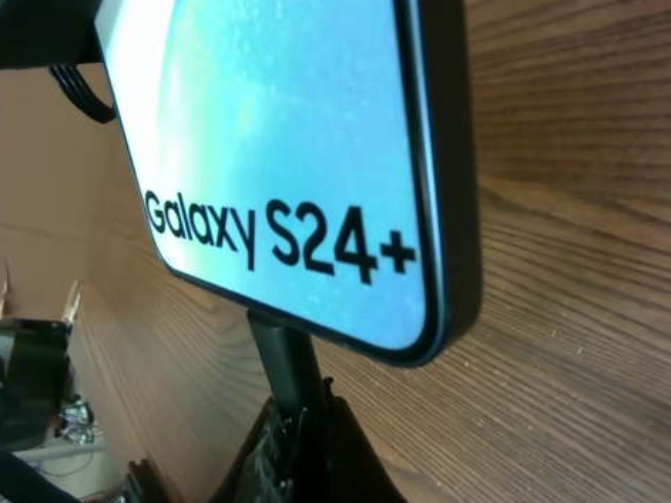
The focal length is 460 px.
1. Is it the case that the point at (x=348, y=168) is closer to the camera than the point at (x=450, y=395)? Answer yes or no.
yes
2. Is it the case that the point at (x=66, y=56) is closer to the camera than the point at (x=365, y=291)? Answer yes or no.
no
3. Is it the case that the point at (x=14, y=201) is closer to the camera than the point at (x=143, y=294)? Answer yes or no.
no
